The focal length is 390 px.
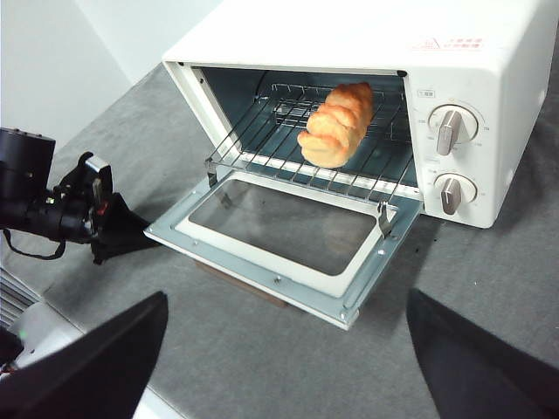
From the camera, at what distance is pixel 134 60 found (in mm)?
1451

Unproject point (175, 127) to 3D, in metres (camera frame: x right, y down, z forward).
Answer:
(-0.212, -0.155, 0.752)

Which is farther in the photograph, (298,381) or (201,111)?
(201,111)

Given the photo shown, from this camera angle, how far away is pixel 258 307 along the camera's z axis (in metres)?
0.438

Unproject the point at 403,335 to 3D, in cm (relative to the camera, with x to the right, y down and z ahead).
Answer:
(10.8, 11.9, 36.8)

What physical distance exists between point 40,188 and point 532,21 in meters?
0.501

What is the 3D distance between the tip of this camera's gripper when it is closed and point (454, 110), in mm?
234

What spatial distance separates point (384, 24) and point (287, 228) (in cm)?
25.7

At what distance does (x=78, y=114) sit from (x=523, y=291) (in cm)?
159.1

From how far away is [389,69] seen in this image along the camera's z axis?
301 mm

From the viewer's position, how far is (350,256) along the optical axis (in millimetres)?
442

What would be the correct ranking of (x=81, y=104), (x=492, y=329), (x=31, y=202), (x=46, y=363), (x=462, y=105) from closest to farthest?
(x=46, y=363) → (x=462, y=105) → (x=492, y=329) → (x=31, y=202) → (x=81, y=104)

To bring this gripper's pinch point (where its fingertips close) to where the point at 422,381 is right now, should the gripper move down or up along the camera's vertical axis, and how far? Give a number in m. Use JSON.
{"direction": "down", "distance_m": 0.119}

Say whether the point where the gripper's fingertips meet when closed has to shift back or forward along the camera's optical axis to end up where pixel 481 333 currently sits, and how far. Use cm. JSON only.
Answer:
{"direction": "back", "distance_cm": 3.1}

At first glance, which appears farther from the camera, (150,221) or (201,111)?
(150,221)

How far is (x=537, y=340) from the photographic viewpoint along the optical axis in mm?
328

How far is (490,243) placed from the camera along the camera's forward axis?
1.303 ft

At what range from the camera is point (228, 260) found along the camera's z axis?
440 millimetres

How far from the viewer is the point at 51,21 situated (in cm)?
134.0

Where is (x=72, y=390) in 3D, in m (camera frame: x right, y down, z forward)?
(-0.042, 0.036, 0.077)

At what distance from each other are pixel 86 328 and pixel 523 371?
20.85 inches

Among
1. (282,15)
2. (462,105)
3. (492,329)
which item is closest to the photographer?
(462,105)

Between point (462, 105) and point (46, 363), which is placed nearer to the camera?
point (46, 363)

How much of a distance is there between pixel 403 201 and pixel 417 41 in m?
0.167

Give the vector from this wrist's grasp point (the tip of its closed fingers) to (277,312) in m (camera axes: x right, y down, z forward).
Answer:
(-0.011, 0.084, 0.303)

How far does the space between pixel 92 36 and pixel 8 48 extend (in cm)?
28.6

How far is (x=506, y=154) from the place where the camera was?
13.06 inches
